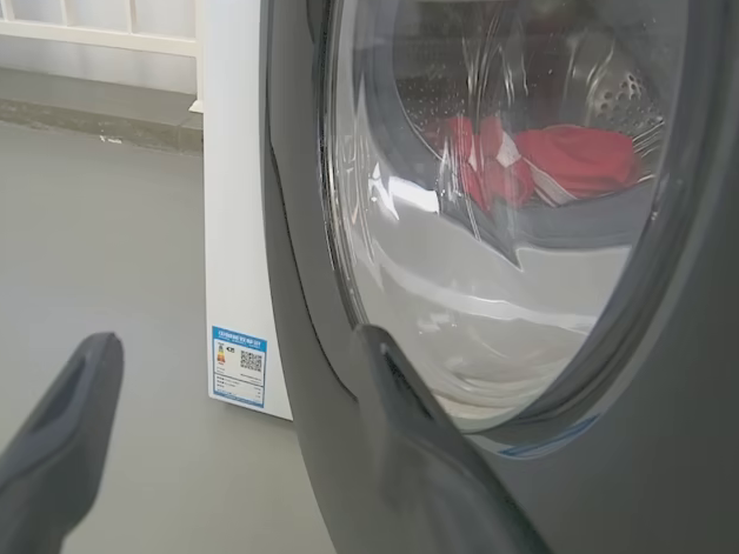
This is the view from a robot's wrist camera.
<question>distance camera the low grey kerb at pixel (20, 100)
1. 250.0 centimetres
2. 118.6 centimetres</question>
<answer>2. 118.6 centimetres</answer>
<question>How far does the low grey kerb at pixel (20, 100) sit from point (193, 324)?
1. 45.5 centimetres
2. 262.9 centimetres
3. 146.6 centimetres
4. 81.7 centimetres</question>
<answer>4. 81.7 centimetres</answer>
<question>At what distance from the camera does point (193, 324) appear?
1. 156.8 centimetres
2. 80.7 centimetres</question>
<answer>2. 80.7 centimetres</answer>
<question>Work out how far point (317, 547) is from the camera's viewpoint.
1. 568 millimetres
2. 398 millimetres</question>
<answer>1. 568 millimetres</answer>
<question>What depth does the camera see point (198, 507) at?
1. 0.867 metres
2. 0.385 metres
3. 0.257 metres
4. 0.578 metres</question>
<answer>4. 0.578 metres</answer>
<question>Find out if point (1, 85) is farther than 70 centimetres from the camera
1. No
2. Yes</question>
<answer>2. Yes</answer>
